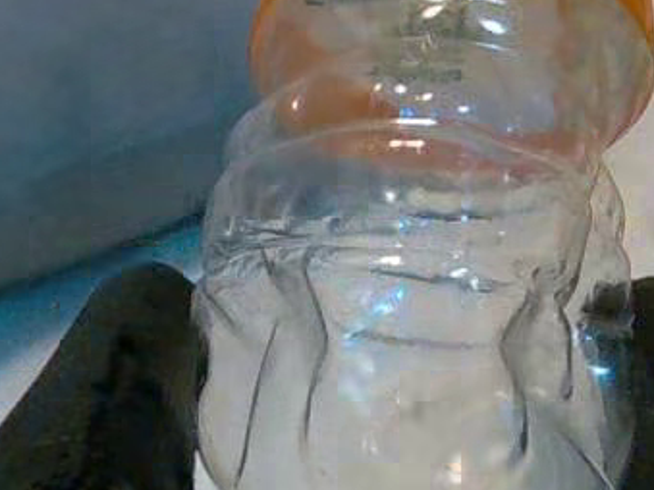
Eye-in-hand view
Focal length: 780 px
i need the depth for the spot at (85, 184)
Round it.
30 cm
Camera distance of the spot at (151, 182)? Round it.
31 cm
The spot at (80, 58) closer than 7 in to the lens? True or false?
False
